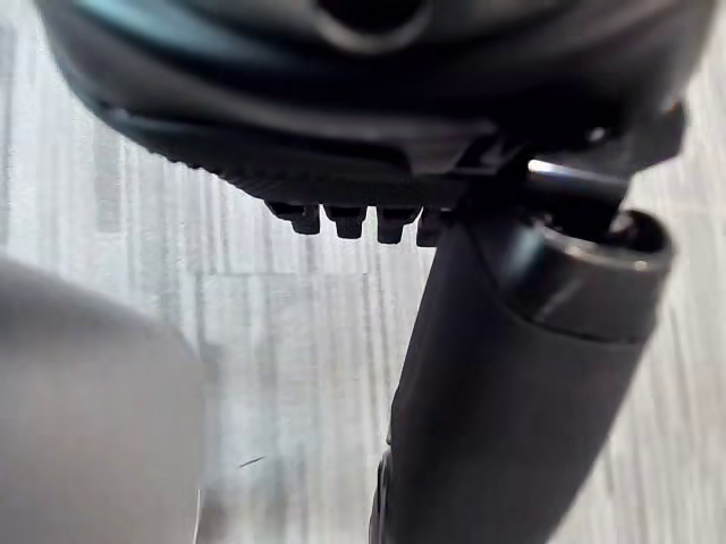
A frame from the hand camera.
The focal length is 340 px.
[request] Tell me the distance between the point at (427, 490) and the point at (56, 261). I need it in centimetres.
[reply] approximately 60.0cm
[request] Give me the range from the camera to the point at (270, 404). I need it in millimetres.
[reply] approximately 545mm
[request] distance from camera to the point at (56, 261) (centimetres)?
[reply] approximately 45.6cm
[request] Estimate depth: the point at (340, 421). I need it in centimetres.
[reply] approximately 58.5cm
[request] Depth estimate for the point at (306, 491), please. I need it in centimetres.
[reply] approximately 55.2cm
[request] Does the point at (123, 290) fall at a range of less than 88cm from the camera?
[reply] yep
